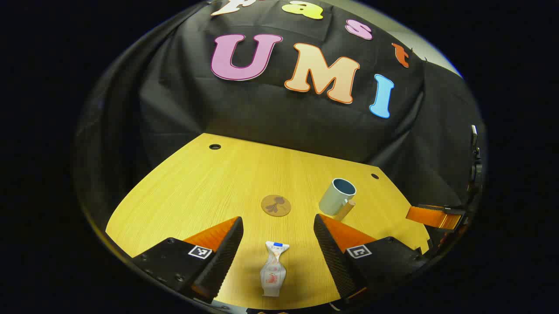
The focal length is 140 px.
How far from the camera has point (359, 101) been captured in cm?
55.2

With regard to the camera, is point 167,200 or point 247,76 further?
point 247,76

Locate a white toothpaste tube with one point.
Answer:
(273, 269)

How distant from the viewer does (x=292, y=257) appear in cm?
22.3

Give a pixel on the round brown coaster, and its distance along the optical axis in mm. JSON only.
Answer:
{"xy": [276, 205], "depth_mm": 356}

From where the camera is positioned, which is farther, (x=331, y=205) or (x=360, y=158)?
(x=360, y=158)

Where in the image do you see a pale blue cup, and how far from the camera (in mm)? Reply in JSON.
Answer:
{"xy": [337, 196], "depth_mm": 312}

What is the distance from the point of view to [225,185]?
0.382 meters

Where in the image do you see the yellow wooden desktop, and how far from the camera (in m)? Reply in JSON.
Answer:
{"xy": [209, 187], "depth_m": 0.357}

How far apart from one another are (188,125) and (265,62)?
19.73 inches

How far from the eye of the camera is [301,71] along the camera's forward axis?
0.486m

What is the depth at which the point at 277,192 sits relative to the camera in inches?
16.00

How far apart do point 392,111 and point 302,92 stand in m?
0.537

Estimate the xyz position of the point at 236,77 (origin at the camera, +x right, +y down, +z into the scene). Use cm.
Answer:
(-18.6, -40.9, 48.3)

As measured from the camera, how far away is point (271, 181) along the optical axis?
1.464 feet

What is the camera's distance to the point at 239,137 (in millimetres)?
661

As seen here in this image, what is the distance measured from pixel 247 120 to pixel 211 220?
0.503m

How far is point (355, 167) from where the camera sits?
0.668 m

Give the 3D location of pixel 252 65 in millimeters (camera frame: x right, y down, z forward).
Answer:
(-113, -456, 453)

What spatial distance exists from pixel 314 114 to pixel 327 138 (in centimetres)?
15.6

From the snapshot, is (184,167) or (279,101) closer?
(184,167)
